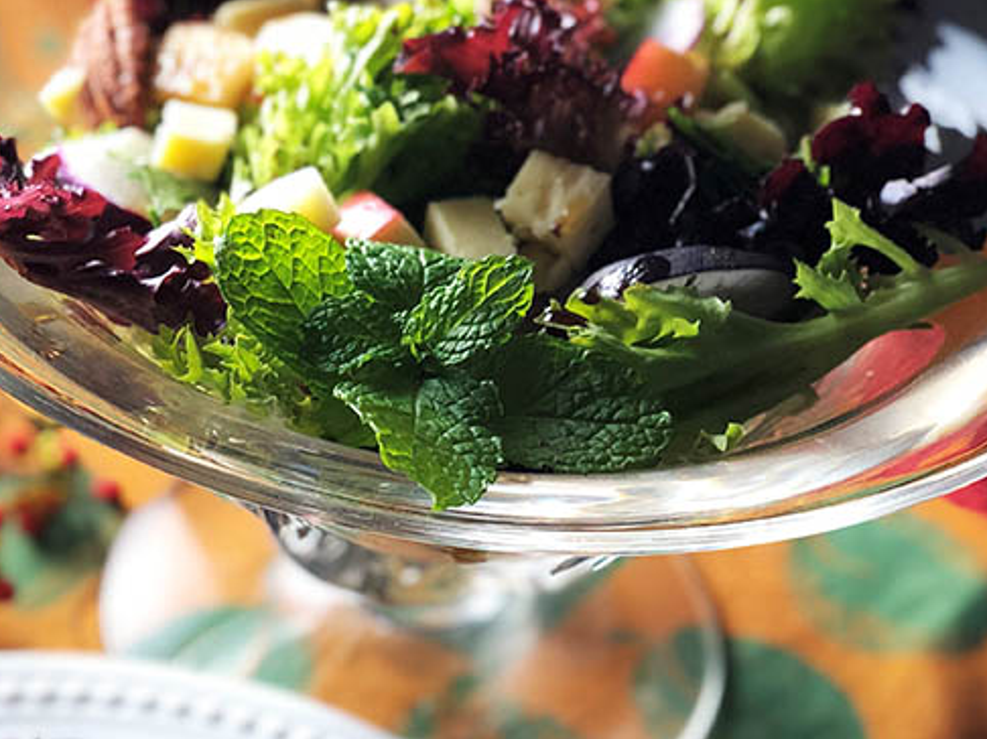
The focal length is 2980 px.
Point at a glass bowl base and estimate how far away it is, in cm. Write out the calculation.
Pixel: (441, 652)
Endpoints: (106, 567), (709, 719)
Apparent size = sqrt((709 - 106)^2 + (719 - 567)^2) = 622 px
Physical size: about 14.9 cm
Distance = focal length * physical size / apparent size = 2980 * 14.9 / 622 = 71.4 cm
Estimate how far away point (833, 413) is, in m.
0.565
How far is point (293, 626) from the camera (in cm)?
71.9
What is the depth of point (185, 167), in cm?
61.0
